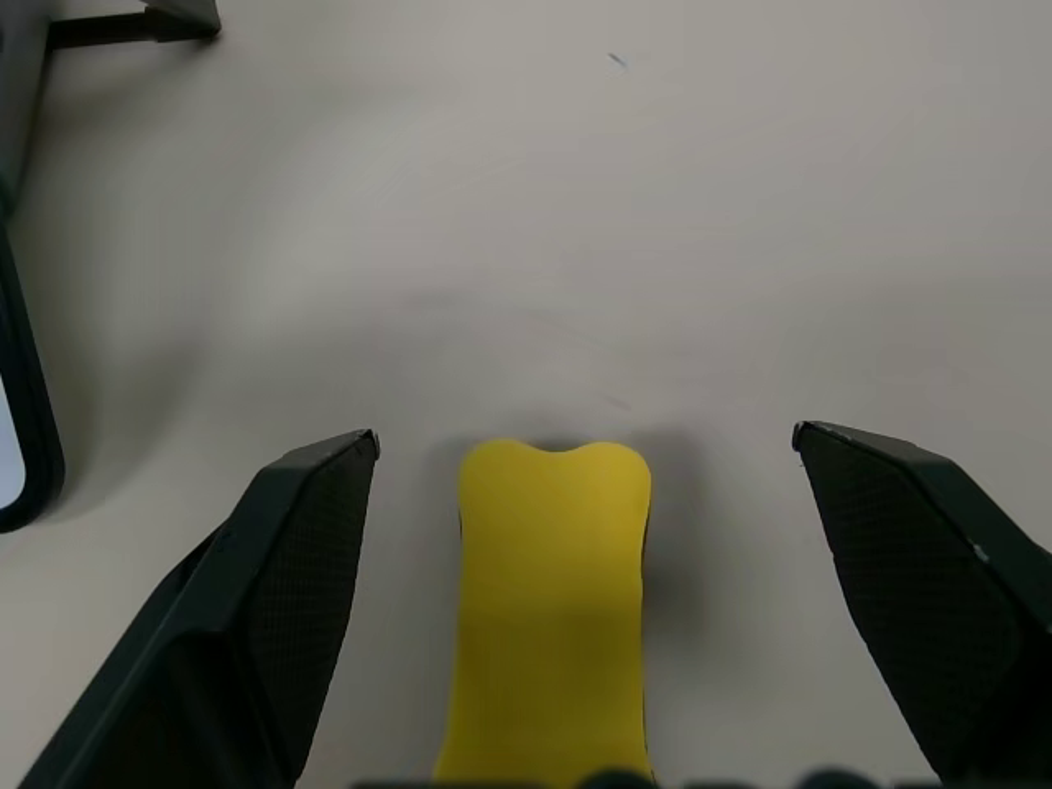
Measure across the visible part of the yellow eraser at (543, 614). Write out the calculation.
Real span ≈ 3.0 cm
Edge pixels: (457, 613), (641, 616)
Span in pixels = √((641 − 457)² + (616 − 613)²) = 184 px
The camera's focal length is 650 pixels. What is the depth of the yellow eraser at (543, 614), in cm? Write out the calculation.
Distance = focal length × real span / span in pixels = 650 × 3.0 / 184 = 10.6 cm
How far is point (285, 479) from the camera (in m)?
0.074
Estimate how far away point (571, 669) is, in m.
0.102
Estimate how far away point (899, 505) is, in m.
0.076
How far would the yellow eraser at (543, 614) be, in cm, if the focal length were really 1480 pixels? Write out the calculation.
Distance = focal length × real span / span in pixels = 1480 × 3.0 / 184 = 24.1 cm
